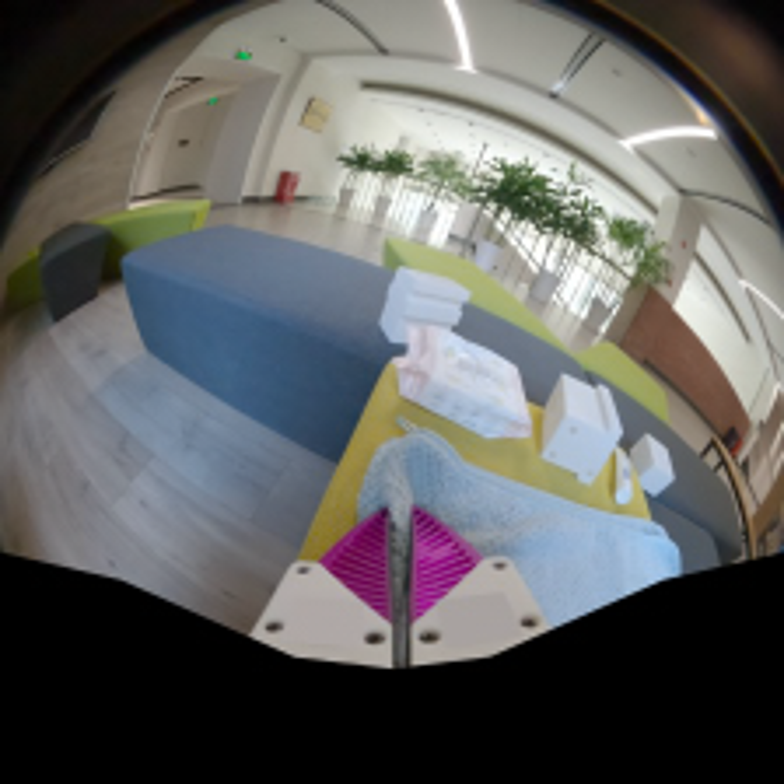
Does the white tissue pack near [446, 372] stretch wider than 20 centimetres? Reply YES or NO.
NO
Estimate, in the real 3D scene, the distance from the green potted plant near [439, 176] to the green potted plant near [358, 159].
170.3 centimetres
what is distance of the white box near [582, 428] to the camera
26.6 centimetres
